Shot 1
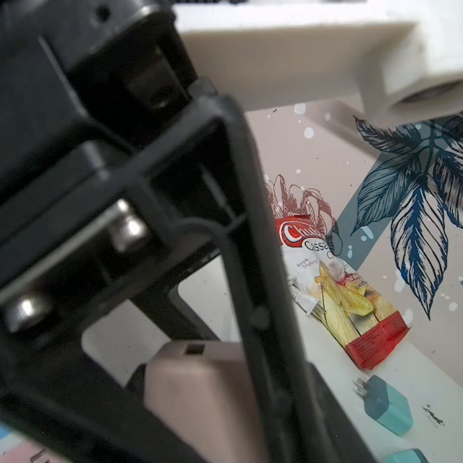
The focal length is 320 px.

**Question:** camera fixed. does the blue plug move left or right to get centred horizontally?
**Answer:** left

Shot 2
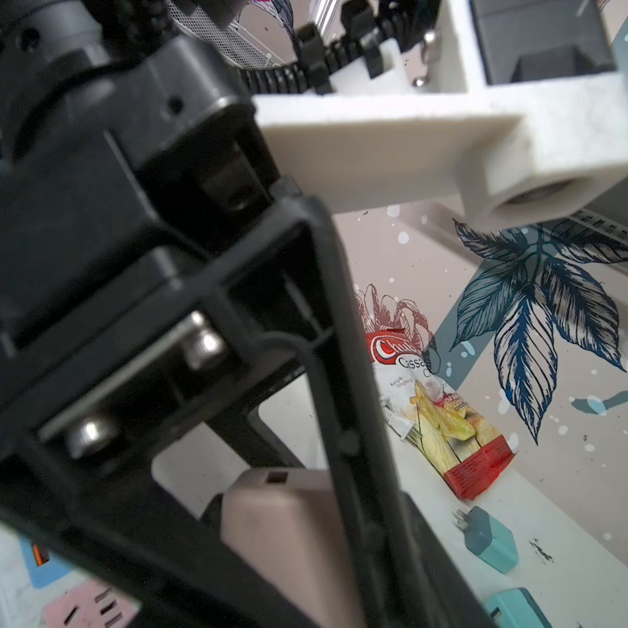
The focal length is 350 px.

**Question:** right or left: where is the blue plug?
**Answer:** right

